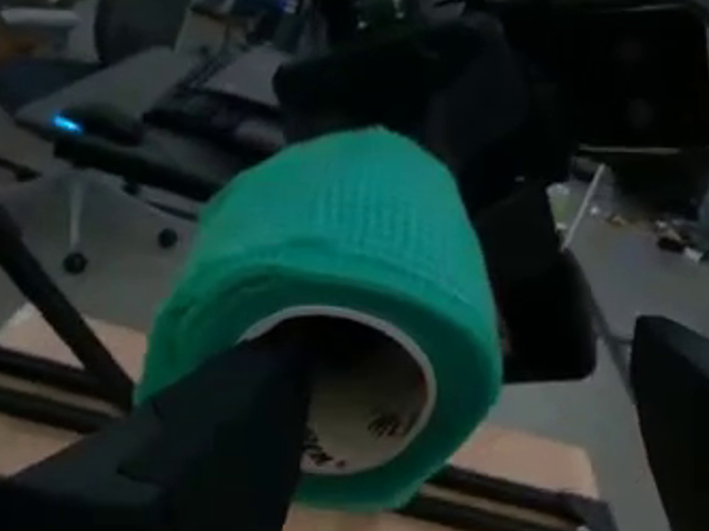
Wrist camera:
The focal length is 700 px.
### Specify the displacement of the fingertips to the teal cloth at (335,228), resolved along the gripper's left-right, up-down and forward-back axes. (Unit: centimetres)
Shift 1.9 centimetres to the left, 2.1 centimetres up and 0.2 centimetres back.

